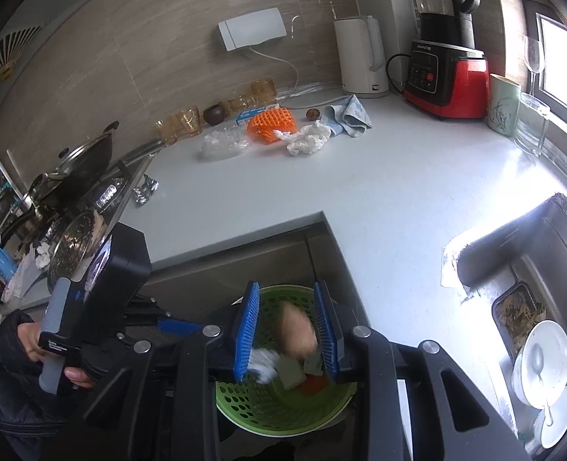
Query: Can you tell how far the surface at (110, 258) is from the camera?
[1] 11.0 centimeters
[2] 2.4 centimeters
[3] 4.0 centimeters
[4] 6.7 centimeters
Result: 1
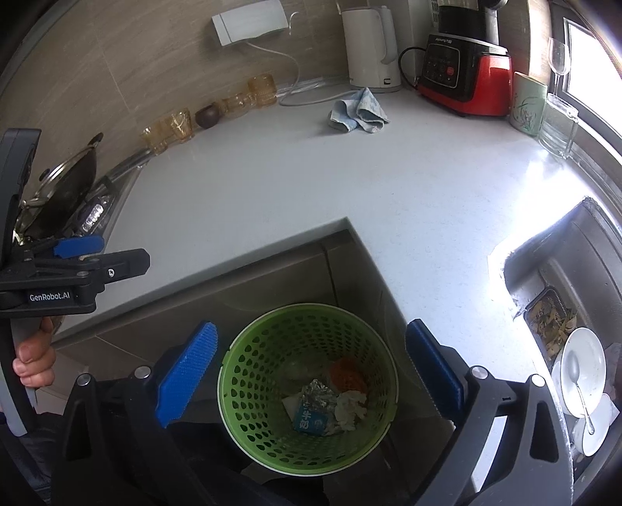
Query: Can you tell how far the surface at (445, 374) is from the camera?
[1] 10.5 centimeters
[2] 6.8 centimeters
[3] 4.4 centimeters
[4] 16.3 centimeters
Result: 2
